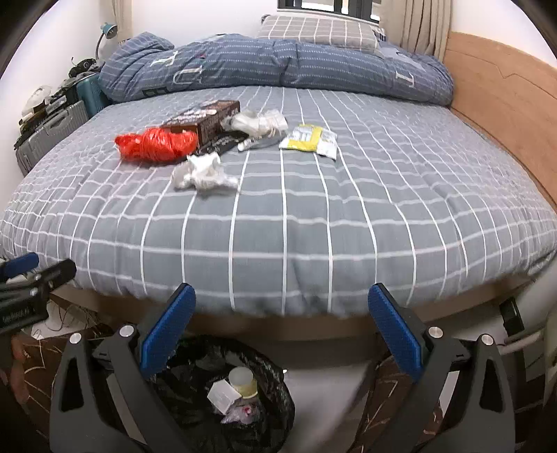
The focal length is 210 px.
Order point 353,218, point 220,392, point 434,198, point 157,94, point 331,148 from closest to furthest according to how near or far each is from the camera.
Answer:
point 353,218, point 434,198, point 331,148, point 220,392, point 157,94

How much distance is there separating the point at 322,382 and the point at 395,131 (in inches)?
27.67

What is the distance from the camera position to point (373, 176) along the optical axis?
28.1 centimetres

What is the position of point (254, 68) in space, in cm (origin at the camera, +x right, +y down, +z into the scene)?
(-11.5, -62.8, 67.6)

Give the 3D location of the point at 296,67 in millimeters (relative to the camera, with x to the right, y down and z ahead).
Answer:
(52, -636, 681)

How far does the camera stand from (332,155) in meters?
0.309

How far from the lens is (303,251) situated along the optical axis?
0.646 ft

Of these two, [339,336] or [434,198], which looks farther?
[339,336]

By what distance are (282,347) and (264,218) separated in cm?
52.3

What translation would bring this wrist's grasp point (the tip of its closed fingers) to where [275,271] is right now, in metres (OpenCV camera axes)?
(-0.009, 0.004, 0.061)

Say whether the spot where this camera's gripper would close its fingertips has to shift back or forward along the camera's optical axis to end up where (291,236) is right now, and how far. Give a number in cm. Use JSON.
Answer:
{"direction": "forward", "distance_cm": 7.1}

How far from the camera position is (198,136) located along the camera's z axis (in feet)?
0.966

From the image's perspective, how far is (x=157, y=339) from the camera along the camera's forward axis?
2.52 inches

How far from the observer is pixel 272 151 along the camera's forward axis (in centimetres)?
31.1

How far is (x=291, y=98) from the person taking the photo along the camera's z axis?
61.2cm

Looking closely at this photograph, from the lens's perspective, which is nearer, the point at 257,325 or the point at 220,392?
the point at 257,325

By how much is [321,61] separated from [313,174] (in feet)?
2.379

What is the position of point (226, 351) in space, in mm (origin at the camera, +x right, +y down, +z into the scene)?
(-115, 251, 369)

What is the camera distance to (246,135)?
0.345 metres

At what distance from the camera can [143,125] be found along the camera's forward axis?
436 mm

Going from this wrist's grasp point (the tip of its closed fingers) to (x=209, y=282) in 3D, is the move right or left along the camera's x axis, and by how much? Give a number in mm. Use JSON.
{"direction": "left", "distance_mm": 69}

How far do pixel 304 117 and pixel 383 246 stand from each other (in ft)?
1.185

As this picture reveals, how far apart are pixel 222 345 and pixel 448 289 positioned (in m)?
0.386

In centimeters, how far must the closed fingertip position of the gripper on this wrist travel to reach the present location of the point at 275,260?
6.3

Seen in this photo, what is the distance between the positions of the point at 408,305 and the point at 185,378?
46.2cm

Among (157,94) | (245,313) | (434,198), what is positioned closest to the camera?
(245,313)

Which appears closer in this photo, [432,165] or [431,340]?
[431,340]
